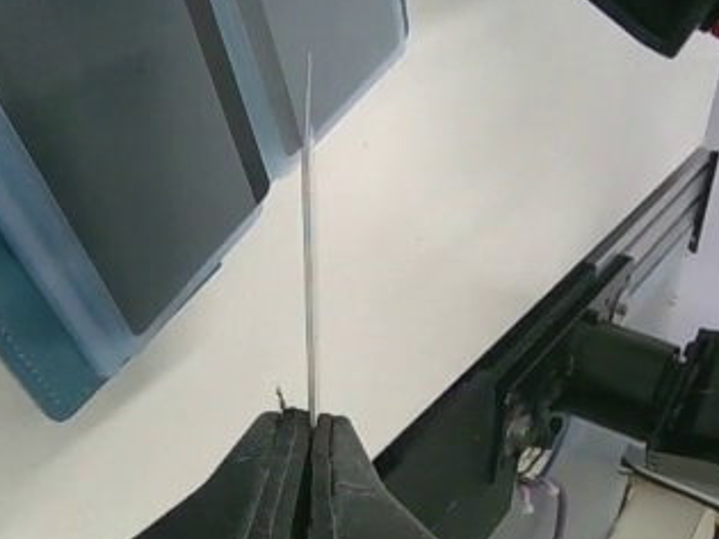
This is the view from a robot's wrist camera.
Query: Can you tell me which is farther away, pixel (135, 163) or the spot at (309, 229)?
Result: The spot at (309, 229)
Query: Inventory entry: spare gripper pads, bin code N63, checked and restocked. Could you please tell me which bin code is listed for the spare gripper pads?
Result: The bin code listed is N63.
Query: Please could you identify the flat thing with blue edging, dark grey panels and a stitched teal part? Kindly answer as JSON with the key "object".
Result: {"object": "flat item resembling an open wallet or case"}
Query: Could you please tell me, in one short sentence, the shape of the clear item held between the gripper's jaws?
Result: It is long, thin and straight, narrowing to a point at the far end.
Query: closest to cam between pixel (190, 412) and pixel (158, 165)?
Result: Pixel (158, 165)
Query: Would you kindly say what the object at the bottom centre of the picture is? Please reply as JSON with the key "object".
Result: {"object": "gripper jaws"}
